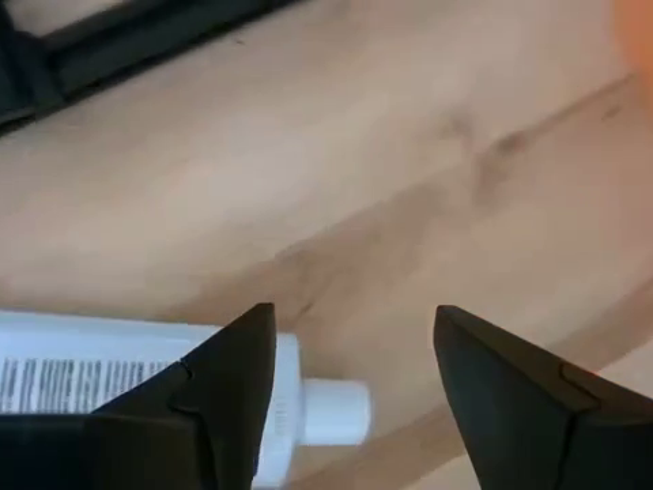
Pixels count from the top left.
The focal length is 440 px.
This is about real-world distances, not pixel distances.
Q: How far is the spot at (441, 257) located from the spot at (237, 131)?
A: About 0.111 m
Q: From where this photo was taken, how far away is the spot at (358, 222)?
A: About 0.203 m
Q: If you stretched a string from the spot at (222, 169) straight to the spot at (516, 238), how long would it be?
A: About 0.144 m
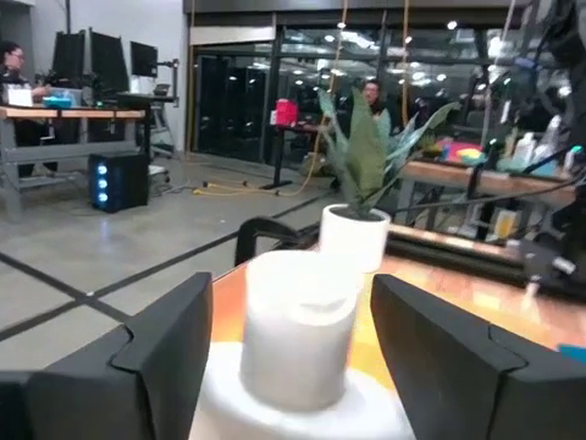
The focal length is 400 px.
Q: How far is the spot at (357, 106) located from the spot at (557, 284)?
A: About 0.356 m
Q: From where this photo was taken, how far away is the spot at (582, 242)?
A: About 0.544 m
Q: If you stretched a string from the spot at (65, 248) straight to the spot at (287, 108), how long would it be?
A: About 2.626 m
